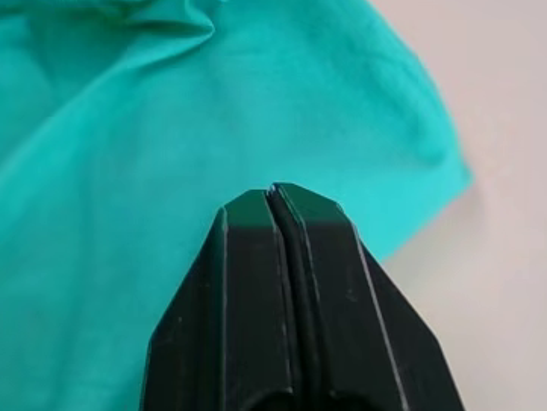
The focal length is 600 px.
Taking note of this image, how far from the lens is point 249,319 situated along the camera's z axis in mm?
62

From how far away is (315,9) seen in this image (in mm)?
163

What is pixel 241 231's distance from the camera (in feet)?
0.241

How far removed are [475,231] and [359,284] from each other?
11.0 centimetres

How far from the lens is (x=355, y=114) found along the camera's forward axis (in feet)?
0.529

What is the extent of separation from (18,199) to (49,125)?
0.072 ft

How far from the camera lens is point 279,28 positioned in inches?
6.61

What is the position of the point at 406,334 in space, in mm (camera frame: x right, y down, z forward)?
(14, 14, 66)

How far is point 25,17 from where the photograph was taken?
18.0cm

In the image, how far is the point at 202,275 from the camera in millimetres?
70

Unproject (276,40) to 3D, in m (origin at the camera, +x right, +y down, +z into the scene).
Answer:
(0.001, -0.047, 0.169)

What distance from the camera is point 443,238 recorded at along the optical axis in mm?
164

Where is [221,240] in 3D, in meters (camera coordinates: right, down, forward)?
(-0.006, 0.004, 0.072)

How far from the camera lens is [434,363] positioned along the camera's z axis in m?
0.064
